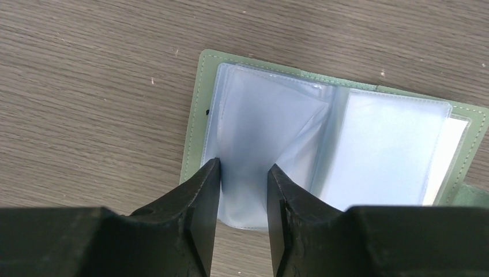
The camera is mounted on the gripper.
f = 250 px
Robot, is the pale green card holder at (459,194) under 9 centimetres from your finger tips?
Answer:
No.
